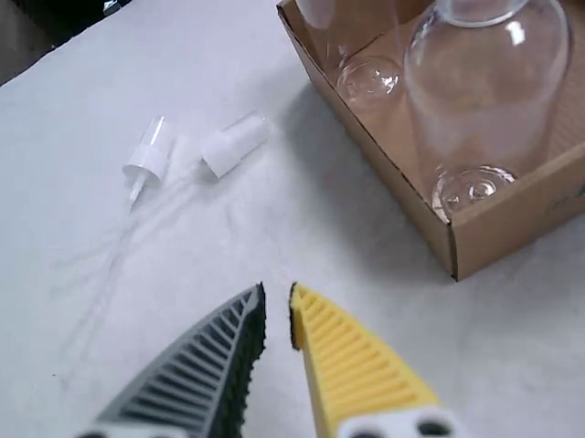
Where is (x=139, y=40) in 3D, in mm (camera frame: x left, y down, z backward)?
(139, -166, -376)

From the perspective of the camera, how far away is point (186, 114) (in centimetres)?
29.8

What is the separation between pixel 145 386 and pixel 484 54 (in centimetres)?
11.4

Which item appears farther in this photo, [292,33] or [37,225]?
[37,225]

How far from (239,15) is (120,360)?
0.270 metres

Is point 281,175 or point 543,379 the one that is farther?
point 281,175

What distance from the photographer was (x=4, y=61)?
1.218 metres

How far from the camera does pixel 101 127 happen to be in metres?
0.333

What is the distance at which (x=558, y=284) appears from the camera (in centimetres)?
16.0

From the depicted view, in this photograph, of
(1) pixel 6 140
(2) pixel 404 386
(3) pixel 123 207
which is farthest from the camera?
(1) pixel 6 140

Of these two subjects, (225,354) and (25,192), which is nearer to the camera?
(225,354)

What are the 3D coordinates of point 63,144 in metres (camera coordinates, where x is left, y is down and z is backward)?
(0.189, -0.065, -0.342)

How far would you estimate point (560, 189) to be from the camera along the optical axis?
0.460 ft

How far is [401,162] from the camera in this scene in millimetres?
214

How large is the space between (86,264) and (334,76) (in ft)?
0.636

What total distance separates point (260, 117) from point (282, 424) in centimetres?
17.3

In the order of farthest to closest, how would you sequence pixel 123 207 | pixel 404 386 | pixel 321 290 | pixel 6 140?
pixel 6 140 > pixel 123 207 > pixel 321 290 > pixel 404 386

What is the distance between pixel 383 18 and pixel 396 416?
213mm

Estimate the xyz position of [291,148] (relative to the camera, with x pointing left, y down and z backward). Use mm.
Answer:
(1, -44, -243)

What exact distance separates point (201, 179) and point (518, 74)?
0.629 feet

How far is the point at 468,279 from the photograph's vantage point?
0.173 m

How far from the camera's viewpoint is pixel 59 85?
392mm

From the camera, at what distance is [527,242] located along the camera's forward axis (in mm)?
167
